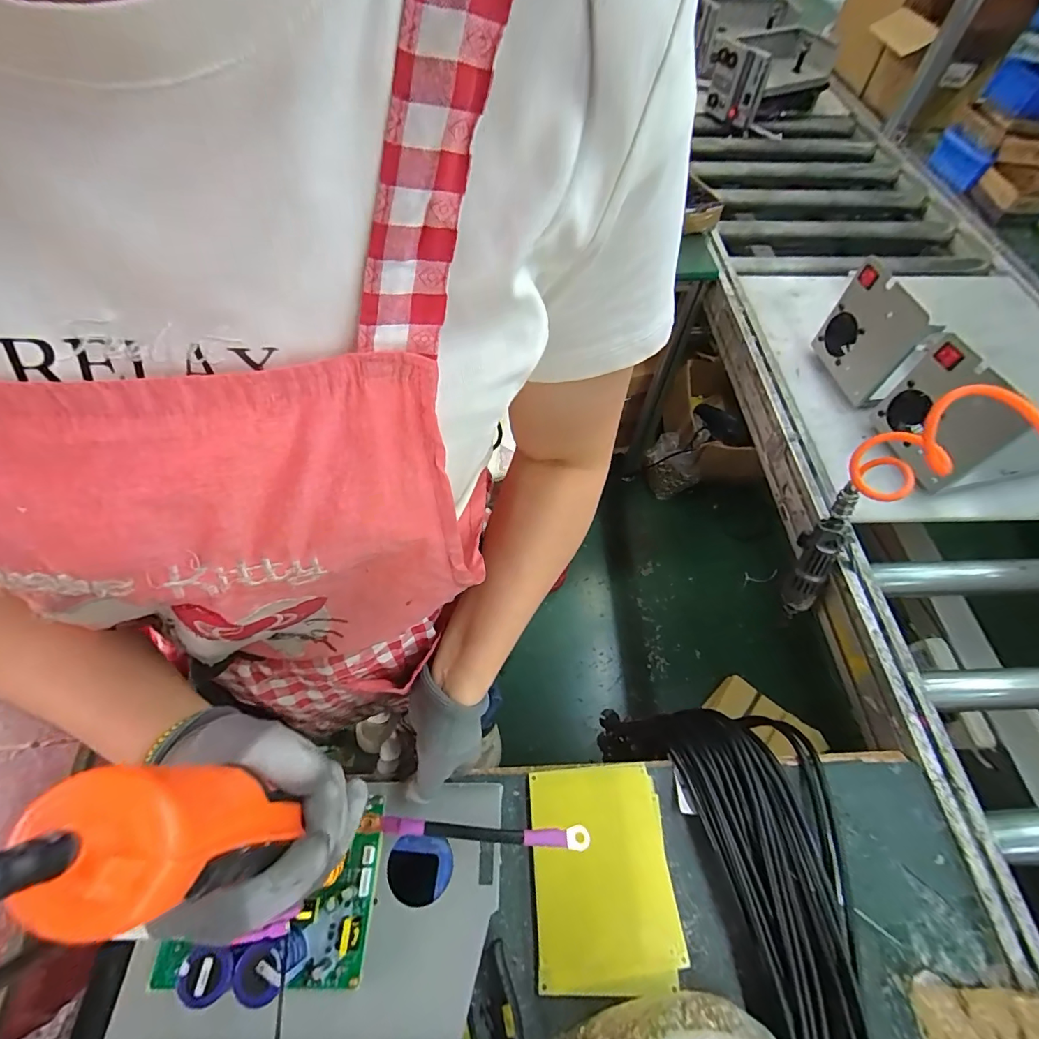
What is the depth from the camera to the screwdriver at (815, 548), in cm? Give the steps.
Edges: (850, 482), (790, 615)
True size parallel to the image plane ≈ 19.7 cm
Apparent size = √((850 - 790)² + (615 - 482)²) = 146 px
Focal length ≈ 460 px
Depth = focal length · true size / apparent size = 460 · 19.7 / 146 = 62.1 cm
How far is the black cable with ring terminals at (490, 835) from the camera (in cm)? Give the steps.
Edges: (359, 827), (591, 838)
True size parallel to the image plane ≈ 19.4 cm
Apparent size = √((591 - 359)² + (838 - 827)²) = 232 px
Depth = focal length · true size / apparent size = 460 · 19.4 / 232 = 38.5 cm
